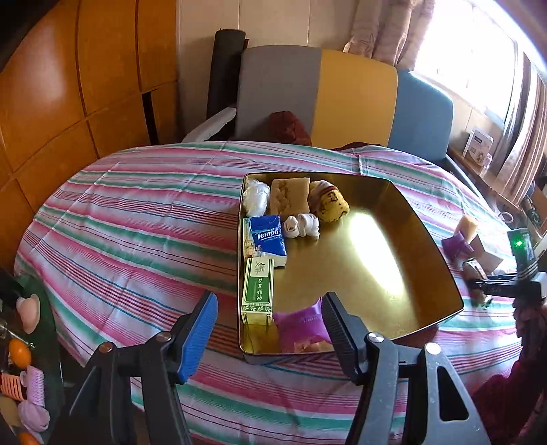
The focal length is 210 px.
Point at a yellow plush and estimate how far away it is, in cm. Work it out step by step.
Pixel: (327, 203)
Edges: (310, 210), (339, 191)
Size in pixels = √((339 - 310)² + (210 - 191)²) = 35 px
Real size ≈ 5.2 cm
Depth = focal length · real size / size in pixels = 210 · 5.2 / 35 = 31.2 cm
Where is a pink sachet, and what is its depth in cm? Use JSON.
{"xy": [303, 328], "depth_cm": 18.5}
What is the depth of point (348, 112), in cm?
79.4
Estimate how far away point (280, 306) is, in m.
0.240
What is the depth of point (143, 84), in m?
0.731
